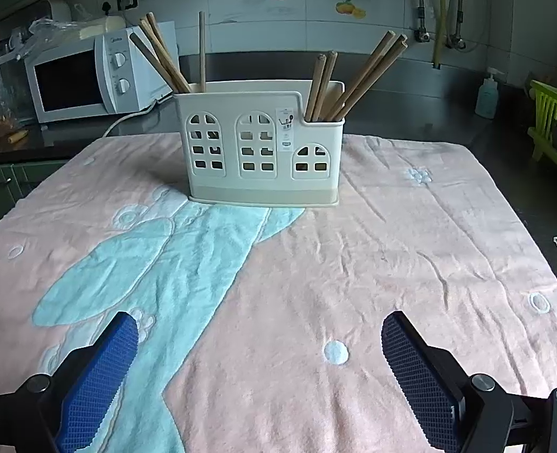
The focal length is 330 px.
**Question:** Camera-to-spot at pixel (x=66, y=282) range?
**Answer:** 29.9 centimetres

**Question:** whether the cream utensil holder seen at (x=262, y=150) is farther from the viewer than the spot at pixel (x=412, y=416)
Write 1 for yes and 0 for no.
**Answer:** 1

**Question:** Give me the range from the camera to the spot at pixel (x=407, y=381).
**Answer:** 9.4 centimetres

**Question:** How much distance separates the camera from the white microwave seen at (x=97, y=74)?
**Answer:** 73.9 centimetres

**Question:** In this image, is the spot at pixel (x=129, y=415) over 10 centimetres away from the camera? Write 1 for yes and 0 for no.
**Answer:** 1

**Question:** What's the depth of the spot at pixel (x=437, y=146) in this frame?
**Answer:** 57.9 centimetres

